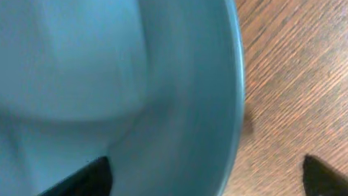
Query: Estimate the straight-line distance from the gripper tips to the blue bowl at pixel <82, 41>. Use a full sentence.
Result: The gap from the gripper tips to the blue bowl at pixel <82, 41> is around 3.3 inches.
